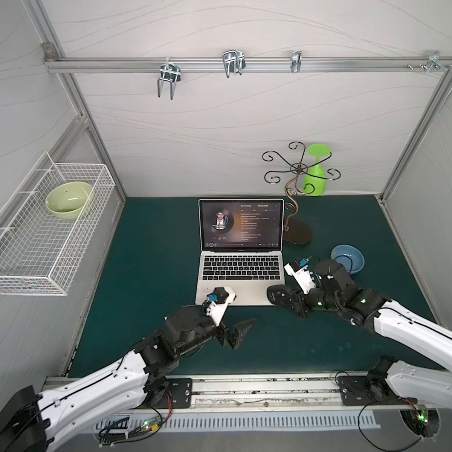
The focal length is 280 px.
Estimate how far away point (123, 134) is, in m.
1.02
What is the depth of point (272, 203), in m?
0.98
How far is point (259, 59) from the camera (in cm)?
82.1
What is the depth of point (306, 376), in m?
0.79
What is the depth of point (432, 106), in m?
0.93
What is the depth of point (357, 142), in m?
1.07
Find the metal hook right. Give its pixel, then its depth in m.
(433, 61), 0.784 m
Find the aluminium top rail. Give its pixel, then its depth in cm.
(52, 64), 78.5 cm
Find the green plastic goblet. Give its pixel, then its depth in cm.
(313, 180), 98.0 cm
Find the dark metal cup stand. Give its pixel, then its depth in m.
(297, 233), 1.106 m
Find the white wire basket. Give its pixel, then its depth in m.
(39, 240), 0.699 m
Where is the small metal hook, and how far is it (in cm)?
(296, 61), 80.6 cm
